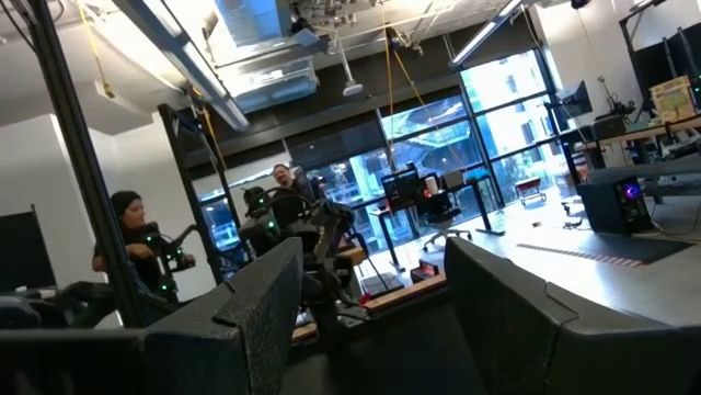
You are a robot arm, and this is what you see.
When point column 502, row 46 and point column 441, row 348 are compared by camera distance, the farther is point column 502, row 46.
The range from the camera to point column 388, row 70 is 4.96 m.
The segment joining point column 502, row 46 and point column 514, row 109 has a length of 0.90 m.
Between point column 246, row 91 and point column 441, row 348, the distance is 4.22 m.
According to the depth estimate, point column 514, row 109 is 4.83 m from the camera.
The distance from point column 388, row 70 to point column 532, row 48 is 2.03 m.
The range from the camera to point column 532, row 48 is 4.92 m.
